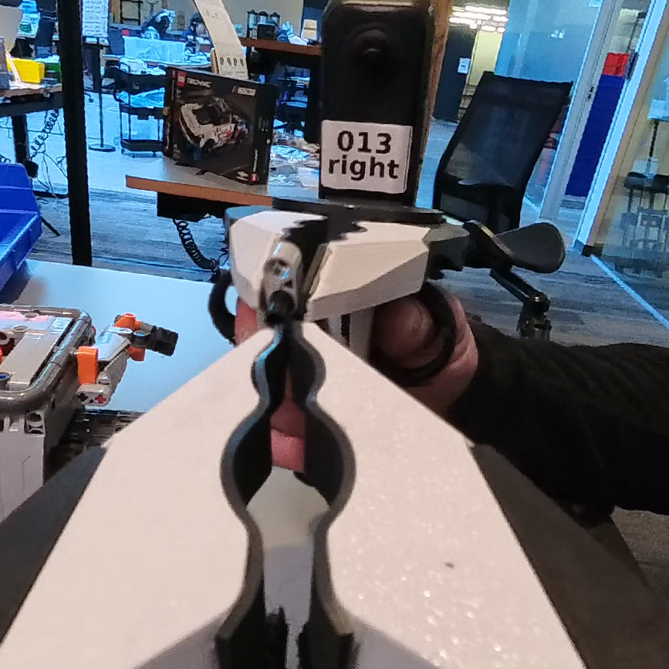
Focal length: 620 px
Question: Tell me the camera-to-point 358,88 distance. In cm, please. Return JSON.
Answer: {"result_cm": 27}

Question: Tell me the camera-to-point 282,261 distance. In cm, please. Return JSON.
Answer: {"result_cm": 15}

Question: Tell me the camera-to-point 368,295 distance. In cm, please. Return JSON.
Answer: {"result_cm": 17}

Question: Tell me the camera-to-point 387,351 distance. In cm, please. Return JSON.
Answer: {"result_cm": 22}

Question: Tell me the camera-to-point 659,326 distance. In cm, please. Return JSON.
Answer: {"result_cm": 329}

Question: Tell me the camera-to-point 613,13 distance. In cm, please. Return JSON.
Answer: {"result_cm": 477}

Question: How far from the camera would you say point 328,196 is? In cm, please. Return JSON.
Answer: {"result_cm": 30}

